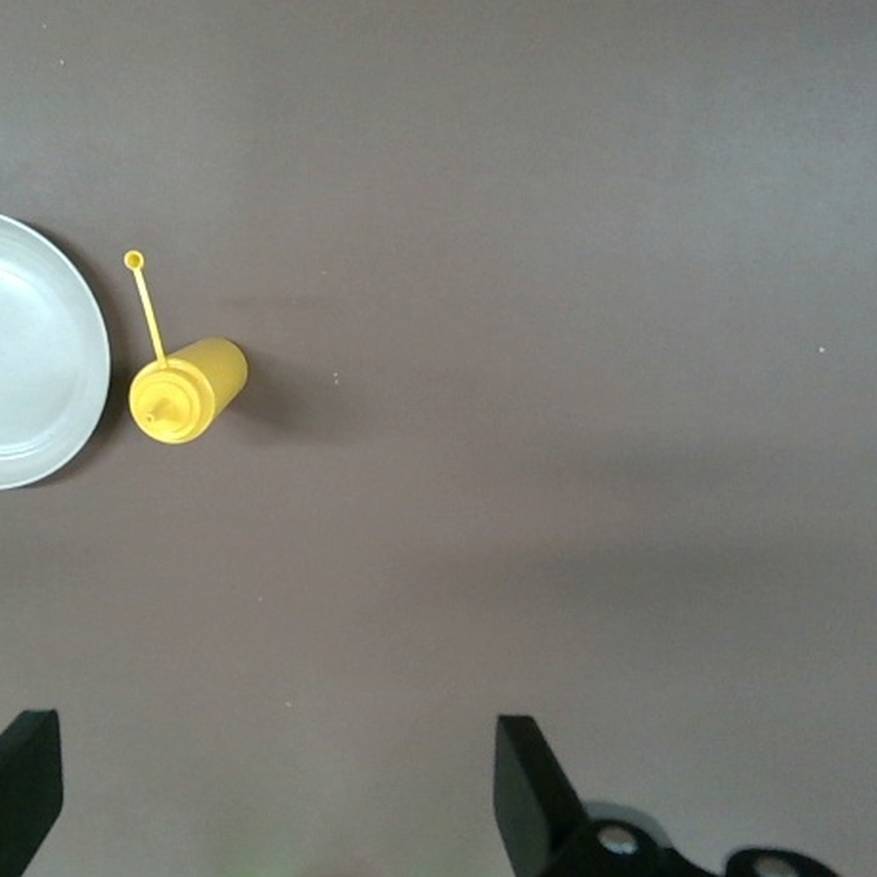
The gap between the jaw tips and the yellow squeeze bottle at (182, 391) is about twenty-six centimetres.
